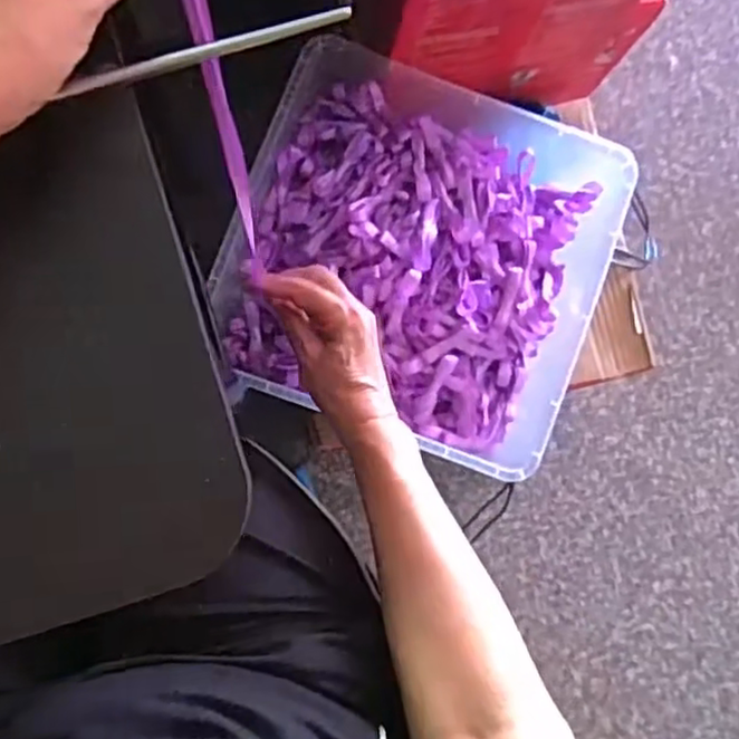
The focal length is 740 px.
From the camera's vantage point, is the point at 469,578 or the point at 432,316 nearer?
the point at 469,578

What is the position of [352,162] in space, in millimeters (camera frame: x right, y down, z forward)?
(-16, -178, 648)

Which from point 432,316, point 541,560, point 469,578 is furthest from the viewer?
point 541,560

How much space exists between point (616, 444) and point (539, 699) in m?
0.697

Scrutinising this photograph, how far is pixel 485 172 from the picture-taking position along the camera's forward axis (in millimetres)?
671

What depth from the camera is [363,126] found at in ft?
2.182

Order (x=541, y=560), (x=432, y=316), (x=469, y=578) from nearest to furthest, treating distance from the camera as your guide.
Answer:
(x=469, y=578) → (x=432, y=316) → (x=541, y=560)

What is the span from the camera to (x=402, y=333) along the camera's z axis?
63.7 cm

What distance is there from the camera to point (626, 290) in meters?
0.782

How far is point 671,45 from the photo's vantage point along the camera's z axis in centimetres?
114.4

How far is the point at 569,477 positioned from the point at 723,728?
1.343ft

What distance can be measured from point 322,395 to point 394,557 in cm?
11.9

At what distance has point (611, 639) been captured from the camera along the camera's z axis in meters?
1.029

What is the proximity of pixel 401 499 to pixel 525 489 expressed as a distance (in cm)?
58.3

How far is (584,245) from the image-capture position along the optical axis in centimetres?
68.5

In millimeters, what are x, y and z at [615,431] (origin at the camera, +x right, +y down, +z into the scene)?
(343, 88, 1052)

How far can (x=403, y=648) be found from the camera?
0.430m

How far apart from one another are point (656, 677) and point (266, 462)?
78.5 centimetres

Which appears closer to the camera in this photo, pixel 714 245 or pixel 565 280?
pixel 565 280

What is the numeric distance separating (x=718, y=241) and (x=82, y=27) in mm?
1054

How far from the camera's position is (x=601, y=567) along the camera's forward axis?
3.385ft

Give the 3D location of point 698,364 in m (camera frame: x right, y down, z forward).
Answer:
(0.465, -0.006, 1.080)
